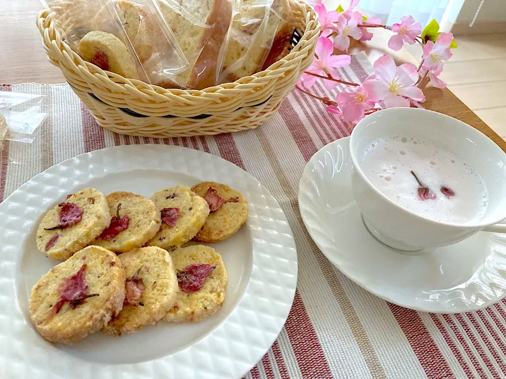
Prompt: At what distance from the camera does the pink artificial flower at 396,82 appear? No need to be exact. Tell me briefly.
Response: About 0.36 m from the camera.

Prompt: Please verify whether the lens is less than 0.5 m from the frothy milk drink. Yes or no?
Response: yes

Prompt: Depth to the cherry blossom cookie at 73,223, please. No need to be exact. Tell me briefly.
Response: Looks like 0.30 m.

Prompt: Where along the depth axis is the dried cherry blossom piece in cookie at 71,289, counting from the camera? No need to be exact. Answer in a sentence.
Response: It's about 0.27 m away.

